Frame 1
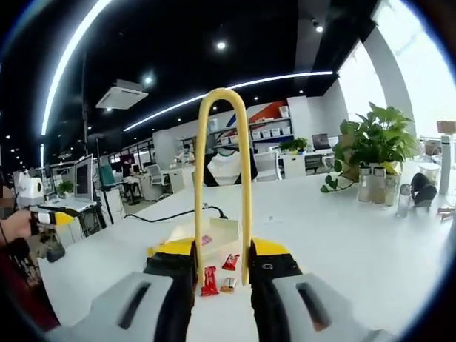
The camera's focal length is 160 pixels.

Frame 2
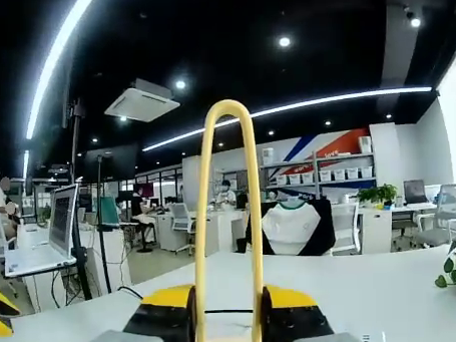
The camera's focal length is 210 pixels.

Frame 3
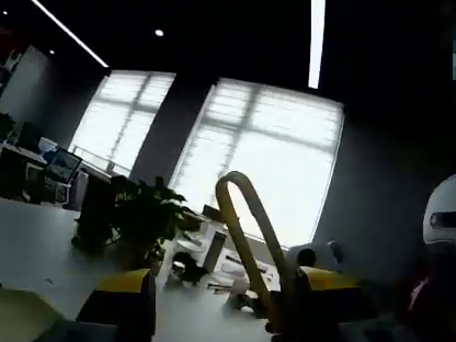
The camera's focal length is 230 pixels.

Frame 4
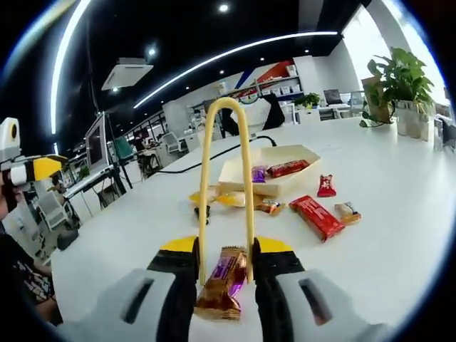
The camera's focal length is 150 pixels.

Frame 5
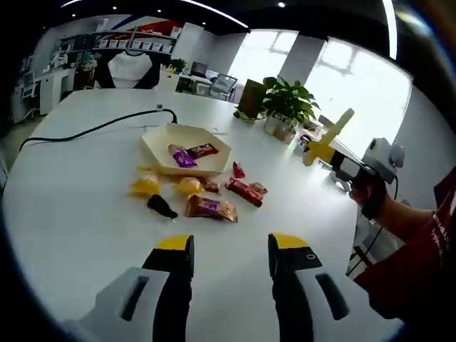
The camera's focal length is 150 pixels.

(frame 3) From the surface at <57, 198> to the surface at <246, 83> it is 2654 mm.
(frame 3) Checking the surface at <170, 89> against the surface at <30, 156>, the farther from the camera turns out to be the surface at <170, 89>.
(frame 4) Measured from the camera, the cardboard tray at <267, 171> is 295 mm away.
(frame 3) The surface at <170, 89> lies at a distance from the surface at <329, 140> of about 2209 mm.
